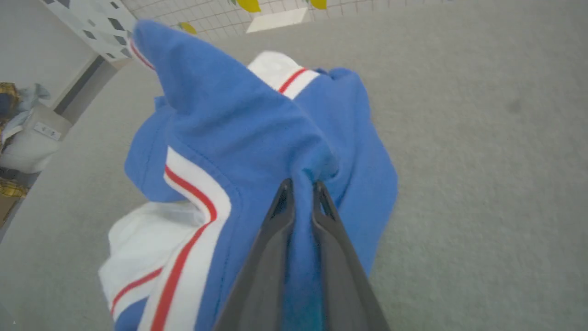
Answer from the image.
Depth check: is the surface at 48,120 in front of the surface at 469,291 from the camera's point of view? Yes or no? no
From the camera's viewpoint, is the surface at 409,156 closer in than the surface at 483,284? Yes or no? no
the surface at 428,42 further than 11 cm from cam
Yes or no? yes
